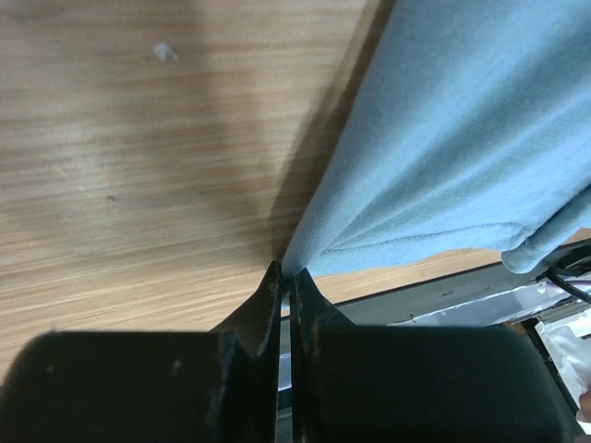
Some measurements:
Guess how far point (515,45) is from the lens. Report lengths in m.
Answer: 0.079 m
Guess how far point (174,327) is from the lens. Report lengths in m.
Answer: 0.191 m
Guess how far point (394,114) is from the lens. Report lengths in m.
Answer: 0.084 m
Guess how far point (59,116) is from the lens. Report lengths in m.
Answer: 0.064 m
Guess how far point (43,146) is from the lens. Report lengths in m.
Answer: 0.068 m
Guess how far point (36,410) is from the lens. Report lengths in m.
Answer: 0.030 m
